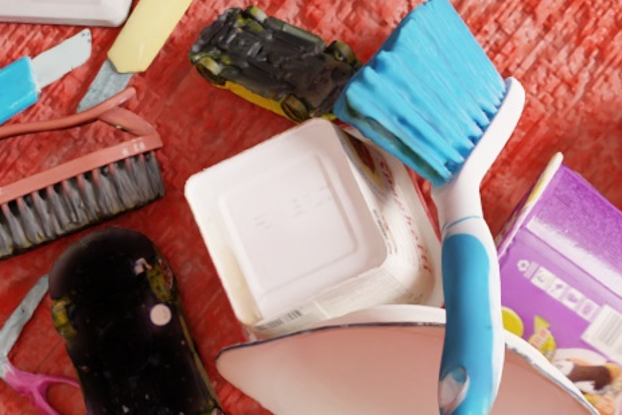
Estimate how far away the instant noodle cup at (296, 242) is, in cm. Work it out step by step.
Edges: (277, 134), (350, 313)
Physical size ≈ 9.5 cm
Size in the image = √((350 − 277)² + (313 − 134)²) = 193 px
Focal length ≈ 1240 px
Depth = focal length × physical size ÷ size in the image = 1240 × 9.5 ÷ 193 = 61.0 cm
